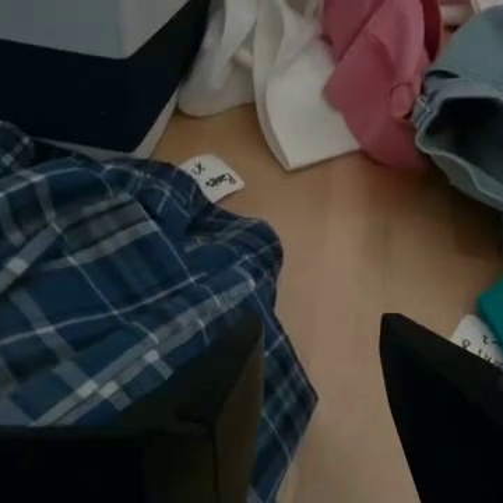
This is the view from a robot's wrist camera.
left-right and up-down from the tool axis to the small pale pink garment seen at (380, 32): 5.5 cm right / 9.3 cm up
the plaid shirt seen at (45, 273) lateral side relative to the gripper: left
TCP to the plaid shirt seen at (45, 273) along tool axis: 5.0 cm
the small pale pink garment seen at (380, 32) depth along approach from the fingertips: 24.0 cm
